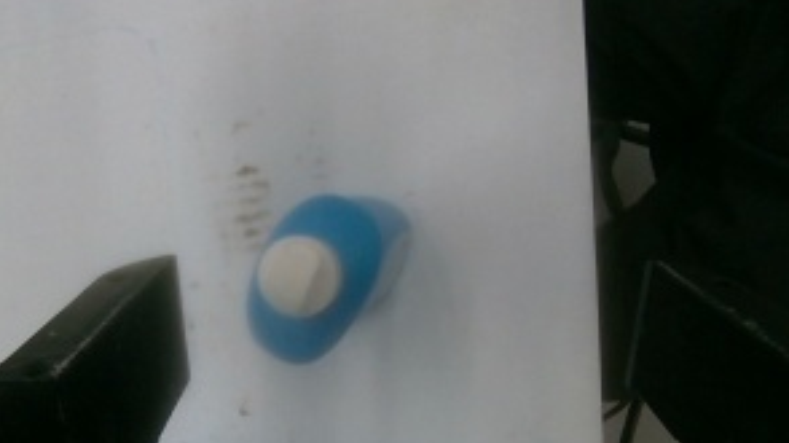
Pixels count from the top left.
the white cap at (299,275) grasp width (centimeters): 3.4
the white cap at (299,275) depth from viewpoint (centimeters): 22.5
